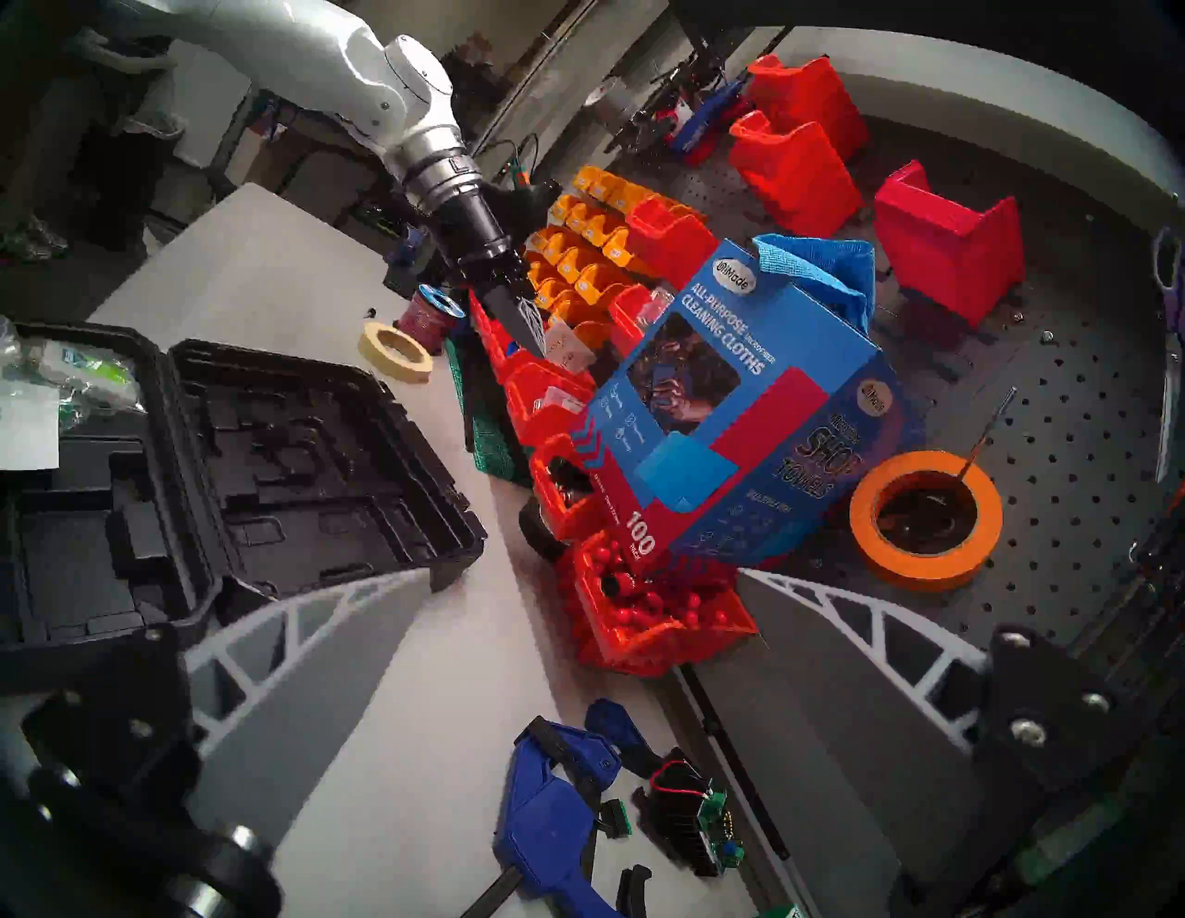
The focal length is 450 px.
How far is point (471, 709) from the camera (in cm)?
34.1
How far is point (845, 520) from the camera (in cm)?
41.2
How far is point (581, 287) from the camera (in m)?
0.76
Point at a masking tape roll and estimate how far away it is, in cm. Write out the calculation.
Pixel: (932, 470)
Endpoints: (864, 477), (986, 558)
Size in the image = √((986 − 864)² + (558 − 477)²) = 146 px
Physical size ≈ 11.3 cm
Distance = focal length × physical size / size in the image = 450 × 11.3 / 146 = 34.8 cm
